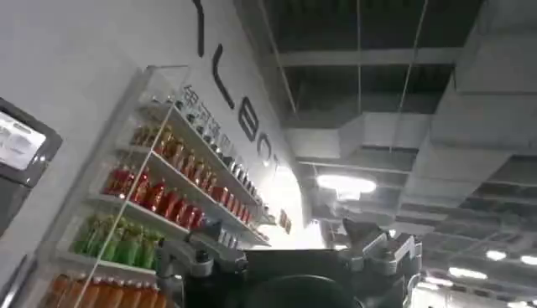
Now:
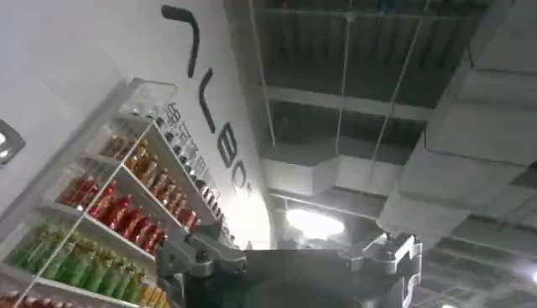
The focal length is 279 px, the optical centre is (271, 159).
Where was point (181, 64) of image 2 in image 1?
[190, 43]
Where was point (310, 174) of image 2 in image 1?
[336, 137]
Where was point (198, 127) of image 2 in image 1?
[217, 105]
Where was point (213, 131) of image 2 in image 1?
[232, 107]
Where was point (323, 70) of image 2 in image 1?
[336, 26]
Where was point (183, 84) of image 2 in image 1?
[195, 64]
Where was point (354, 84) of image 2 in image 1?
[371, 36]
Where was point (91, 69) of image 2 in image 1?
[106, 63]
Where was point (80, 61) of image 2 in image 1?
[95, 57]
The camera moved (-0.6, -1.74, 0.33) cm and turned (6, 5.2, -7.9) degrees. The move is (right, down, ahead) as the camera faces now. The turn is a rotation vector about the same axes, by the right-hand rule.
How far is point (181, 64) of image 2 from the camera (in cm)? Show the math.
In image 1: (190, 43)
Lens distortion: small
With the camera's turn undone = (190, 43) rotated by (-6, -5.2, 7.9) degrees = (180, 62)
Disparity in y = 62 − 64 = -2 px, too small to triangulate
Depth by eye ≈ 239.5 cm
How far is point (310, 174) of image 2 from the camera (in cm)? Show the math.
In image 1: (336, 137)
Lens distortion: small
With the camera's turn undone = (336, 137) rotated by (-6, -5.2, 7.9) degrees = (310, 174)
Disparity in x = 310 − 310 = 0 px, too small to triangulate
Depth by eye ≈ 495.0 cm
